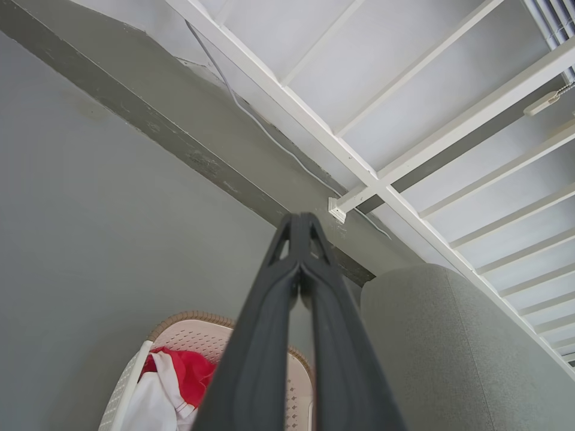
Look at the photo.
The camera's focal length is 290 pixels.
The distance separating the surface at [348, 38] and the surface at [137, 134] is roughly 62.5 cm.
Of the basket at [194, 335] and the surface at [565, 340], the one with the larger depth is the surface at [565, 340].
In terms of distance to the camera, between the surface at [222, 284] and the surface at [348, 38] the larger belongs to the surface at [348, 38].
